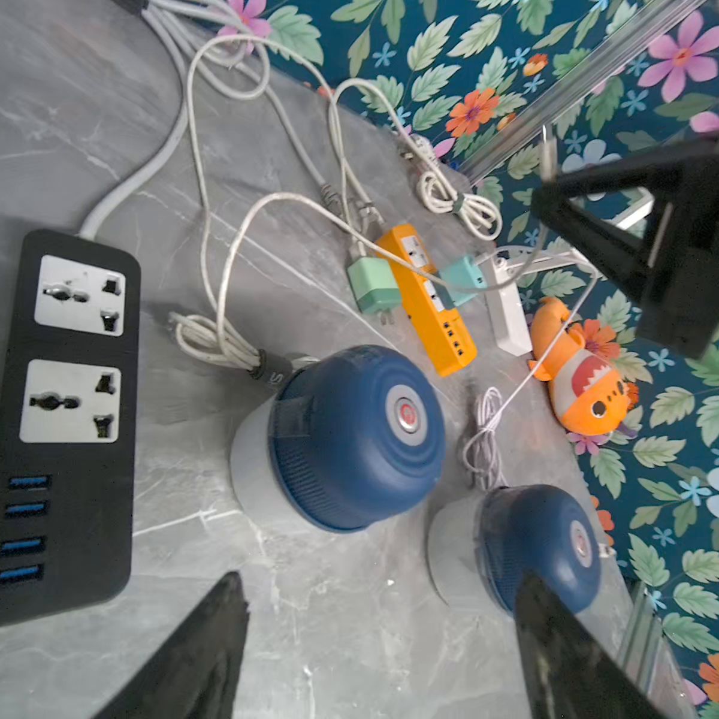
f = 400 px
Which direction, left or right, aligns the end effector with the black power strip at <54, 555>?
Left

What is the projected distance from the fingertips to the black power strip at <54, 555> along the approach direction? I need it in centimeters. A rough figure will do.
4 centimeters

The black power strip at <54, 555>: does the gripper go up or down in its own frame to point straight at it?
Down

